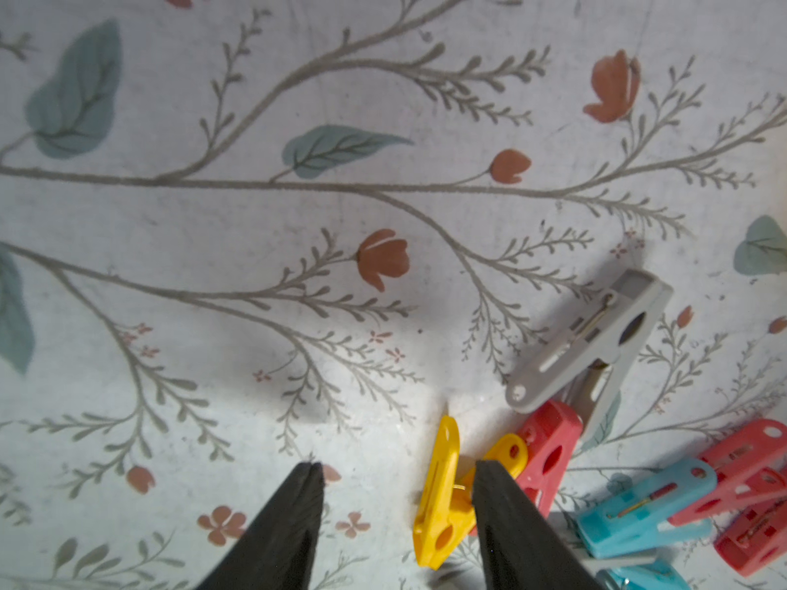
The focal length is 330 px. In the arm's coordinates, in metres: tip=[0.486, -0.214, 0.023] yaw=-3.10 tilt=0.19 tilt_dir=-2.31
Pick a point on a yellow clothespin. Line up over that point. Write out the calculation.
Yellow clothespin: pixel (442, 492)
Going straight down, the gripper lands at: (398, 426)
Gap right in the image ≈ 0.012 m
Gap up in the image ≈ -0.014 m
Image right, in the arm's axes = (cos(yaw), sin(yaw)) = (cos(-3.10), sin(-3.10)) = (-0.999, -0.042)
Image up, in the arm's axes = (-sin(yaw), cos(yaw)) = (0.042, -0.999)
Move = gap right × image right + gap up × image up = 0.012 × (-0.999, -0.042) + (-0.014) × (0.042, -0.999) = (-0.013, 0.013) m
New position = tip + move = (0.486, -0.214) + (-0.013, 0.013) = (0.473, -0.201) m
Distance to move = √((-0.013)² + 0.013²) = 0.018 m
Lined up to begin with (within 0.02 m)? 0.018 < 0.02, so yes
